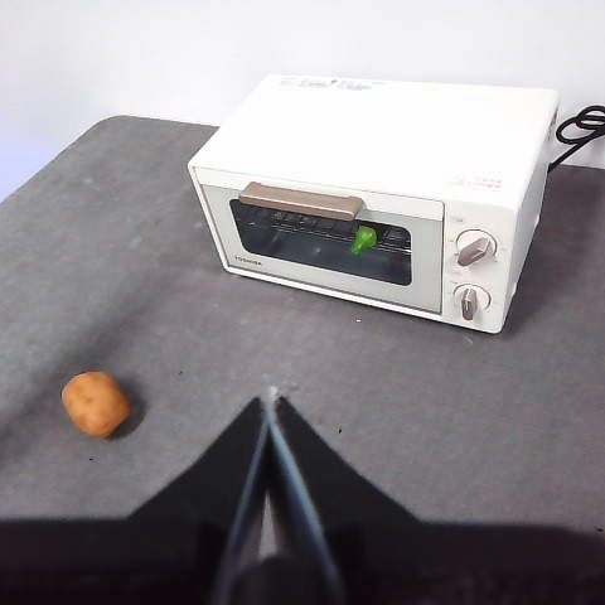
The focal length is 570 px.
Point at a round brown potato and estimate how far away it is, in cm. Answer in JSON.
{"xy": [93, 400], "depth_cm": 62.8}
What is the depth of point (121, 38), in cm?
106.8
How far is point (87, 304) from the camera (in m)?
0.815
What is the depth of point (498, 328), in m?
0.622
